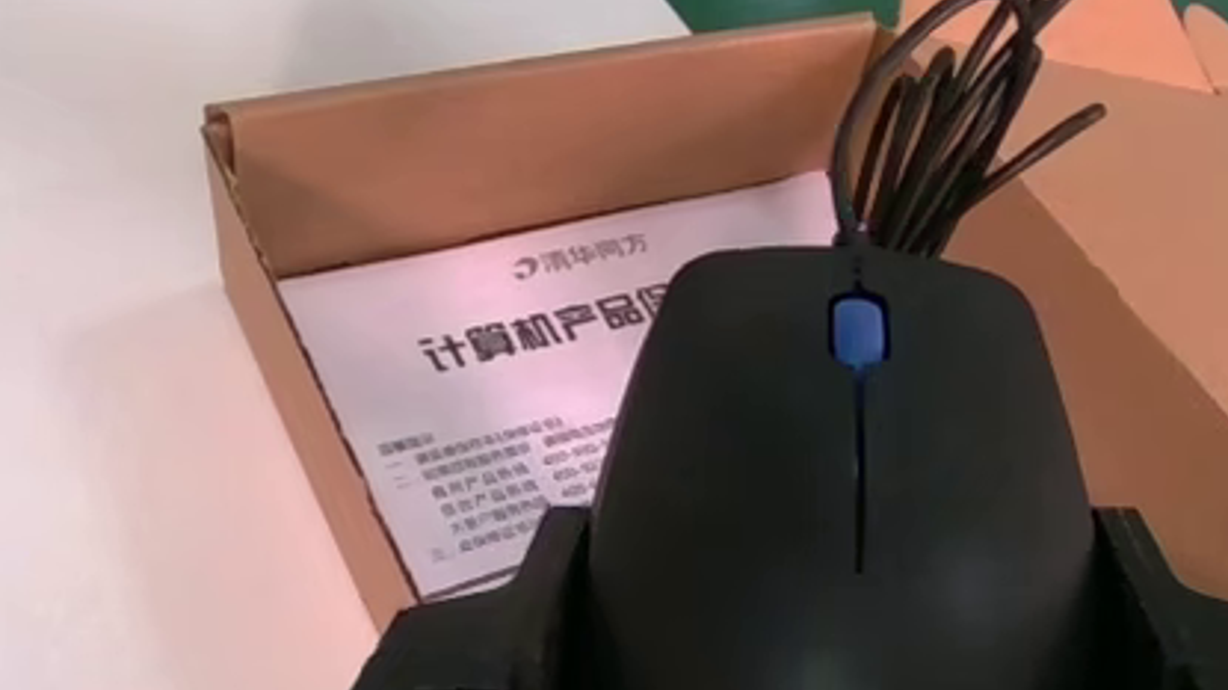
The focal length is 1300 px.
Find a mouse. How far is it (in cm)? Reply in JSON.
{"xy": [841, 652], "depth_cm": 12.4}
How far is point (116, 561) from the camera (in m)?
0.255
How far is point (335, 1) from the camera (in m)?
0.378
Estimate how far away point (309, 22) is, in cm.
36.9
